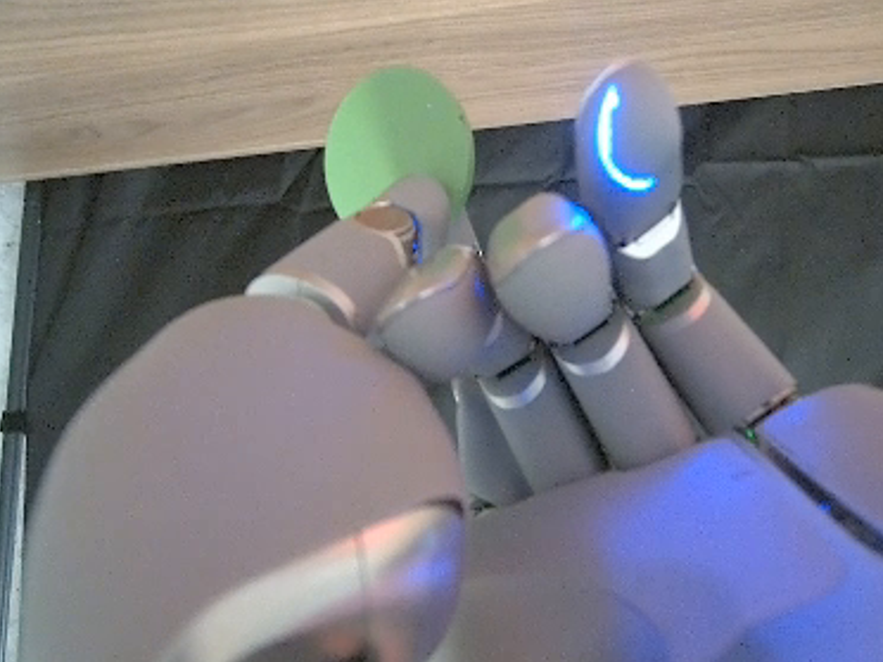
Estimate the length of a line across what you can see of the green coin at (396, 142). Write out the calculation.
True span: about 3.8 cm
Edges: (326, 142), (473, 142)
Apparent span = 473 - 326 = 147 px
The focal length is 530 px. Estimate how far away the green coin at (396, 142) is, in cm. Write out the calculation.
Distance = focal length * true span / apparent span = 530 * 3.8 / 147 = 13.7 cm
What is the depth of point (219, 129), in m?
0.512
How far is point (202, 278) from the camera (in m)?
0.599
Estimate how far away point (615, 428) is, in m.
0.093
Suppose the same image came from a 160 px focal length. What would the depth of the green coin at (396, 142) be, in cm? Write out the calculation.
Distance = focal length * true span / apparent span = 160 * 3.8 / 147 = 4.1 cm
